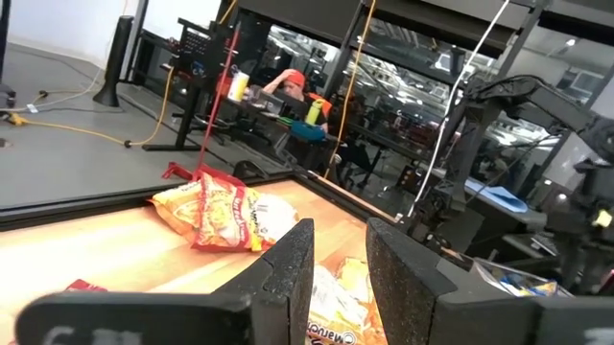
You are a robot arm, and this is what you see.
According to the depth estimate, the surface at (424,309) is 6.2 centimeters from the camera.
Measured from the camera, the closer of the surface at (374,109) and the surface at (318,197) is the surface at (318,197).
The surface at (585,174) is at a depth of 52.6 centimeters.
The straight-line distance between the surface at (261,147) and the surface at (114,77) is 174.8 centimeters.
